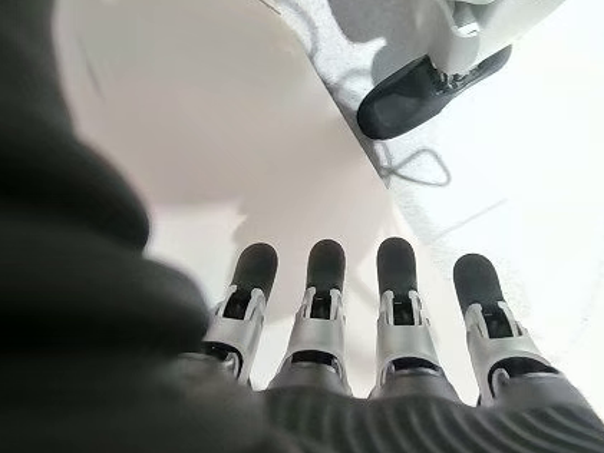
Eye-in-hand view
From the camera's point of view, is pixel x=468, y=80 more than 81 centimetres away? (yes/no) no
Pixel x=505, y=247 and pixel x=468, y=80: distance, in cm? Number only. 19.3
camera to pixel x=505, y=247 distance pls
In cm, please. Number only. 51.4
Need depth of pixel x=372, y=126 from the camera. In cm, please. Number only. 52.8
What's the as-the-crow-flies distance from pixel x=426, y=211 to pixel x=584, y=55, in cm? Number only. 22.5
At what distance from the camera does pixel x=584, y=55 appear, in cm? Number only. 45.7
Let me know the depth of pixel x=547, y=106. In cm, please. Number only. 47.6
